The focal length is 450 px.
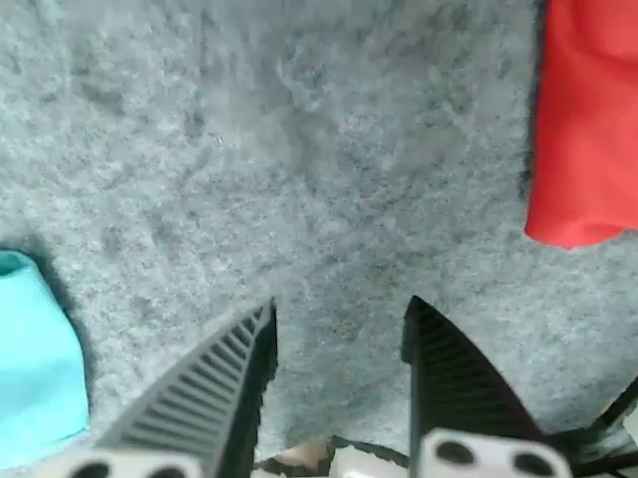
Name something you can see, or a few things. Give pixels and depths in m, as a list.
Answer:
- red shirt (587,119): 0.118 m
- turquoise shirt (35,368): 0.185 m

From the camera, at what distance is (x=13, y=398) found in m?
0.189

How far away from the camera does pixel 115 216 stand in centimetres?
15.8

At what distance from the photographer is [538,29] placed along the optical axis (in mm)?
129

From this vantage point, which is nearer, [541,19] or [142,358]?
[541,19]

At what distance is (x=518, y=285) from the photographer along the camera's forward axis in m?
0.186

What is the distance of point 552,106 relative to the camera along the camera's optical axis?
12.7cm

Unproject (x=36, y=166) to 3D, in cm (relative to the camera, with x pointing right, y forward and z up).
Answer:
(-9.1, 14.5, 2.4)

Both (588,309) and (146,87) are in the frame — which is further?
(588,309)

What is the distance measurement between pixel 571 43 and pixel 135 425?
0.133m

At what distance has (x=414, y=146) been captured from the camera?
0.148 metres

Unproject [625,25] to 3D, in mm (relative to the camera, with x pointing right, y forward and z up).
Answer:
(72, 105, 51)

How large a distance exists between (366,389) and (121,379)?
0.116 meters

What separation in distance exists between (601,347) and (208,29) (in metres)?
0.215

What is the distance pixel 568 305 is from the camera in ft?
0.636

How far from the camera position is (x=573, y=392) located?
23.3cm

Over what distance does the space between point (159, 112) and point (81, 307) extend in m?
0.091

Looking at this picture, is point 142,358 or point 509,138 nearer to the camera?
point 509,138
